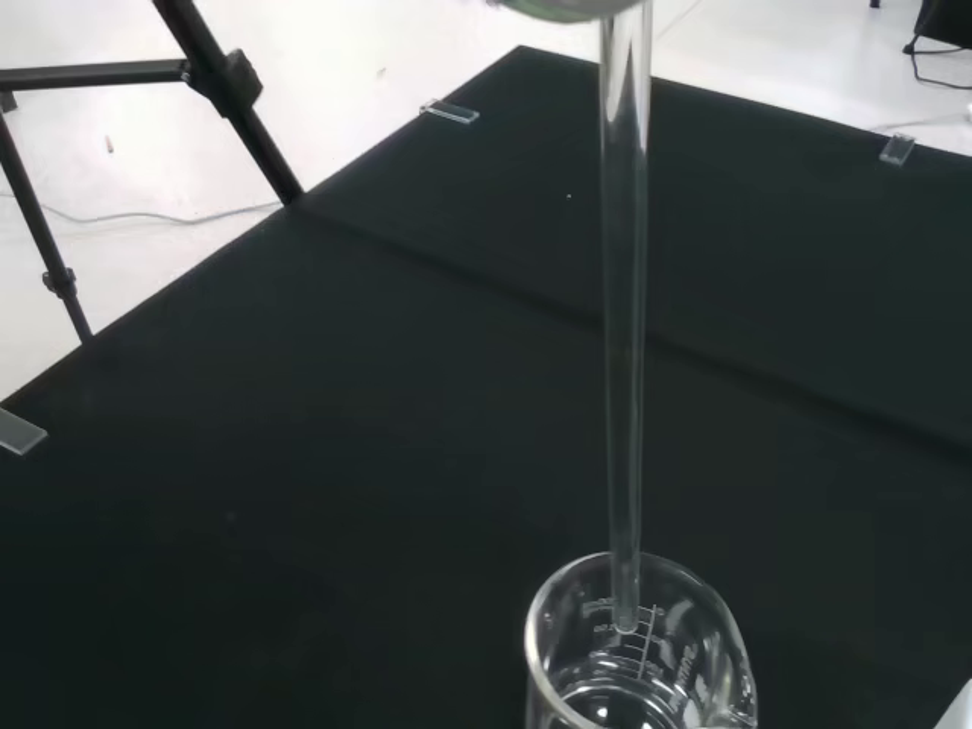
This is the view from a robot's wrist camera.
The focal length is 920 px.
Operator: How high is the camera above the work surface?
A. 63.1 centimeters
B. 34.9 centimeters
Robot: B
